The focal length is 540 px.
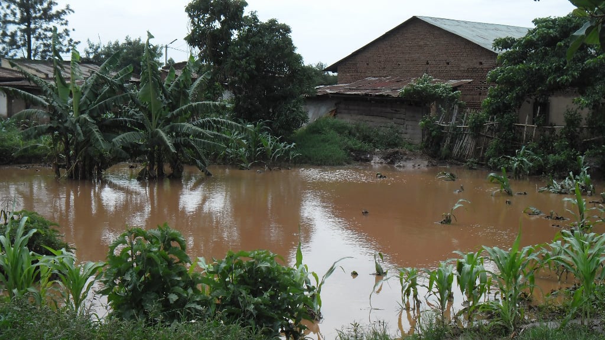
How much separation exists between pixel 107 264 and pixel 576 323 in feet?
12.8

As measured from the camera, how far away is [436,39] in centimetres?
2181

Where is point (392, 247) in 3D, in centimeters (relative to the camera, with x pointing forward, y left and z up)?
(773, -130, -111)

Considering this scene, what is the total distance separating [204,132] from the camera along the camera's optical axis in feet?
44.3

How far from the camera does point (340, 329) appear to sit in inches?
195

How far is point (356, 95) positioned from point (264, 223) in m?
12.0

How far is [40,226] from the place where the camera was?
6039 millimetres

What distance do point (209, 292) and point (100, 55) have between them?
37.0m

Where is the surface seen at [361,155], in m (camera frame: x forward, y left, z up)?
(18.27, -2.01, 0.49)

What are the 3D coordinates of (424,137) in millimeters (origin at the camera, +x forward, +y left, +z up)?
(18766, -4276, 1149)

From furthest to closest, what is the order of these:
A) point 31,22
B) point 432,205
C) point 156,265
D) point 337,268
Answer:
point 31,22 → point 432,205 → point 337,268 → point 156,265

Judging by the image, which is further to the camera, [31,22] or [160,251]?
[31,22]

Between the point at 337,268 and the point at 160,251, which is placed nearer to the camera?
the point at 160,251

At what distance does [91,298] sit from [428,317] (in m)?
3.29

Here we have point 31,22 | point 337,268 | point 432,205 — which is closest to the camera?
point 337,268

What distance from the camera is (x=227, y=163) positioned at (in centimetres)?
1708

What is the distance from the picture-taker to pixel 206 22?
18.3 m

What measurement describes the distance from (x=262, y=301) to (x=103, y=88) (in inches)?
426

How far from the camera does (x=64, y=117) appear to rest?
12883 mm

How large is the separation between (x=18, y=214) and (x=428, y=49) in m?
18.9

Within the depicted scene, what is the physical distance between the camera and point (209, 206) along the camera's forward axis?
419 inches

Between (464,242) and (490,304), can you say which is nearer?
(490,304)

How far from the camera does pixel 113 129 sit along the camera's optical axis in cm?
1388
